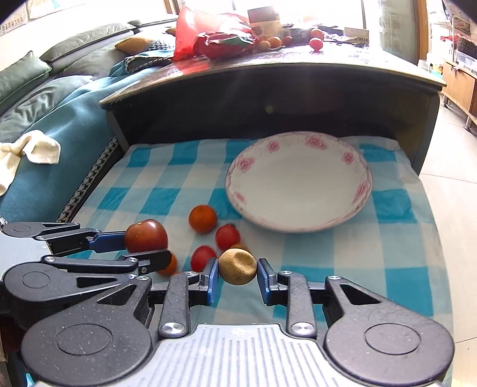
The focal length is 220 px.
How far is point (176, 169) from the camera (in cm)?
37.1
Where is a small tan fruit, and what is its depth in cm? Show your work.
Position in the image: (237, 265)
Edge pixels: (237, 248), (237, 285)
Apparent size = 285 − 248 = 37 px
Real size ≈ 2.2 cm
Distance = focal length × real size ÷ apparent size = 220 × 2.2 ÷ 37 = 13.1 cm
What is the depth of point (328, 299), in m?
0.081
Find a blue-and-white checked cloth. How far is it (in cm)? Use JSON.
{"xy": [388, 249], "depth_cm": 19.5}
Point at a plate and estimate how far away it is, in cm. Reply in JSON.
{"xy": [294, 182], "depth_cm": 28.3}
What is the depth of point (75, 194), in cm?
35.2
